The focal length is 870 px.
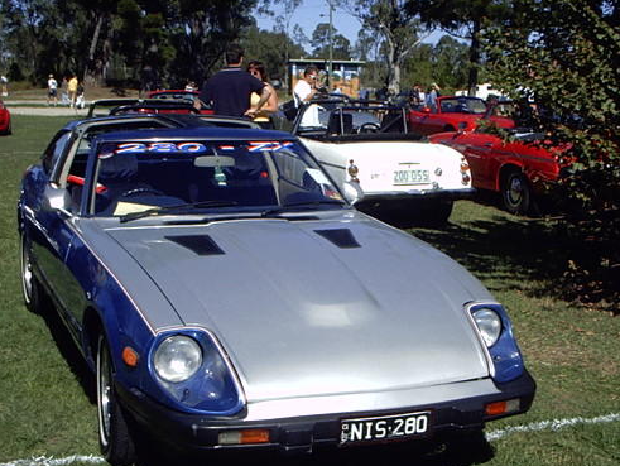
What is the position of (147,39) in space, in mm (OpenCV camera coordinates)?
(-10429, -12374, 56615)

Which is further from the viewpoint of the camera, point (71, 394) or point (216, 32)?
point (216, 32)

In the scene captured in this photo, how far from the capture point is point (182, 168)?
5.12 meters

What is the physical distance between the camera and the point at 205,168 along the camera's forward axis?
5148mm

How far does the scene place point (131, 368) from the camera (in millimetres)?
3560

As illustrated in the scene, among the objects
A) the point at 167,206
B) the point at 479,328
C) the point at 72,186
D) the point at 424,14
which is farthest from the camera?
the point at 424,14

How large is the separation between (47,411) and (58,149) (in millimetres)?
2470

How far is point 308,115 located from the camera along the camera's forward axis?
11.3m

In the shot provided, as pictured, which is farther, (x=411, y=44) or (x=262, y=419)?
(x=411, y=44)

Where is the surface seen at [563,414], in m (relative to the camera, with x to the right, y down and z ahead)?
(1.38, 0.99, 4.66)

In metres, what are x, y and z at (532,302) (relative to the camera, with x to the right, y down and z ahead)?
(1.83, 0.57, 7.11)

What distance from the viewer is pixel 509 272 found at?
8183mm

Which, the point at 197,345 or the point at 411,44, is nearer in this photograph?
the point at 197,345

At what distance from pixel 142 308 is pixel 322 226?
137cm

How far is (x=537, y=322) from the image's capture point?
6.51 metres

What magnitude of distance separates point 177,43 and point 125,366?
6466 cm

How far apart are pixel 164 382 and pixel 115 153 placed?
1999 mm

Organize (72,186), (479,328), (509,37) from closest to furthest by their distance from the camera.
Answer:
1. (479,328)
2. (72,186)
3. (509,37)

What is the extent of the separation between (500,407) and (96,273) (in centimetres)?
199

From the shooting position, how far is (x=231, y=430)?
326 centimetres

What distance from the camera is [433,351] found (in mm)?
3623

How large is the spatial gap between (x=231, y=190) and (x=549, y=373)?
2264 mm

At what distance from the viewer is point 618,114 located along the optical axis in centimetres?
652
